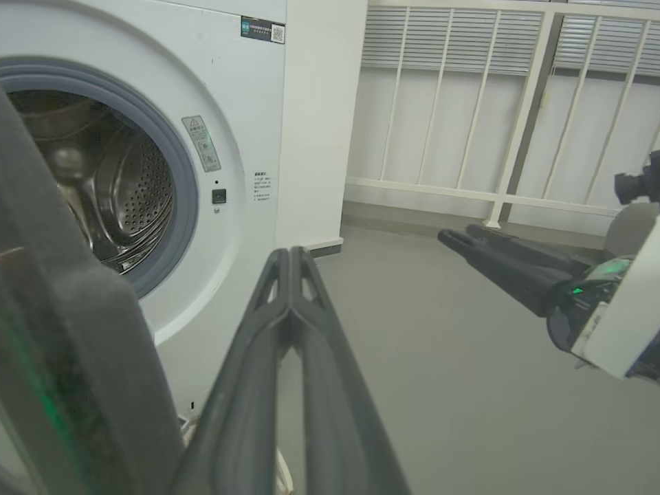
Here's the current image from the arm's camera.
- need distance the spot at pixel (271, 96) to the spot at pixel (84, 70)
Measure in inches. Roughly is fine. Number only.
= 9
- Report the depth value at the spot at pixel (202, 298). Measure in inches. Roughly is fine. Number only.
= 22
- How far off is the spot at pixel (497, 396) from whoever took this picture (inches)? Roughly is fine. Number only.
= 34
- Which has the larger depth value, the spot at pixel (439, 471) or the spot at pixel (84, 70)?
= spot at pixel (439, 471)
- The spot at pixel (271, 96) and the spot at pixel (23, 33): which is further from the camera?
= spot at pixel (271, 96)
